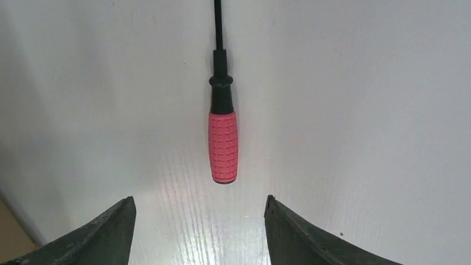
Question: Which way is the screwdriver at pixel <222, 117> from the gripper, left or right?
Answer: Right, as far as I can tell.

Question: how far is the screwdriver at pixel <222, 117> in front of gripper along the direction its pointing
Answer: About 0.082 metres, forward only.

